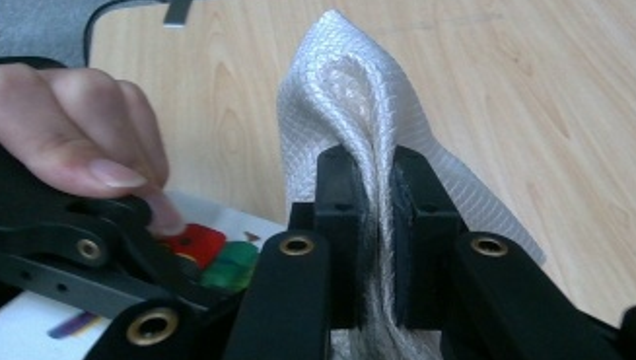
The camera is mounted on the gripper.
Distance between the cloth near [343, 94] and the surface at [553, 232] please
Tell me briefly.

Estimated: 259 millimetres.

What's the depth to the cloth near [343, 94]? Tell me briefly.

It's about 121 millimetres away.

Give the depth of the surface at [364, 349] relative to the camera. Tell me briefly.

It's 91 millimetres away.

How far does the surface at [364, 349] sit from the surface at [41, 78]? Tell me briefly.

Estimated: 115 millimetres.

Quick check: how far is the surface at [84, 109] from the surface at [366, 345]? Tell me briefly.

Straight line: 103 millimetres.

